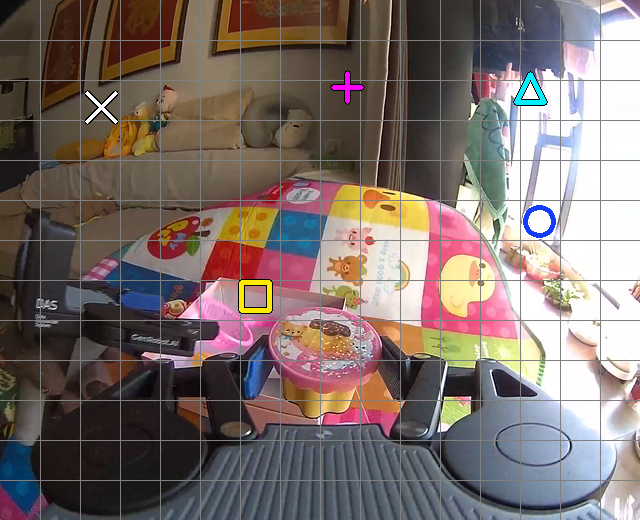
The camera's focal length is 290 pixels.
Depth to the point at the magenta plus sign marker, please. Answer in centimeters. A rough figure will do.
approximately 118 cm
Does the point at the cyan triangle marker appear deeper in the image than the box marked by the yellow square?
yes
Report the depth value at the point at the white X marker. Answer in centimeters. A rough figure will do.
approximately 132 cm
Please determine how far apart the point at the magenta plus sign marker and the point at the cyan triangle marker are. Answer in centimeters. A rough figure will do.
approximately 159 cm
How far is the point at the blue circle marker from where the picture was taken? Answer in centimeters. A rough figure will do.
approximately 242 cm
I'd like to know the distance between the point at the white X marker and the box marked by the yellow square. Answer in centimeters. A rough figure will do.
approximately 195 cm
